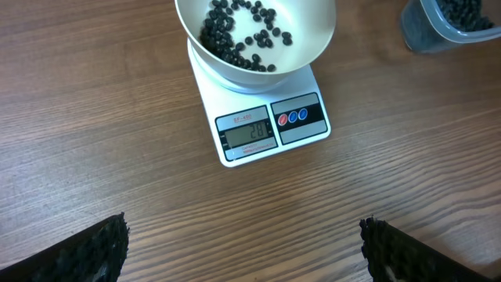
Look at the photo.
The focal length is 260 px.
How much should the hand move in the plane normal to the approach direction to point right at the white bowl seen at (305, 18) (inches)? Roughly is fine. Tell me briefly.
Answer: The gripper should go 3 inches right and 3 inches up.
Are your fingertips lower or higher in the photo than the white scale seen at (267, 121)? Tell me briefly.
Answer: The fingertips are lower in the photo.
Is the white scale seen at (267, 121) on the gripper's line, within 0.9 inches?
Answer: No
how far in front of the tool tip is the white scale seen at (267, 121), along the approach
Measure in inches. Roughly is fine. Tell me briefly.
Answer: Close to 9 inches.
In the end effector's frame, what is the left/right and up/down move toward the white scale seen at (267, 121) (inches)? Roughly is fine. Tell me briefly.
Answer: Move 1 inch right and 2 inches down.
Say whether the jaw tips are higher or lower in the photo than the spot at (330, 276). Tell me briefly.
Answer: The jaw tips are higher in the photo.
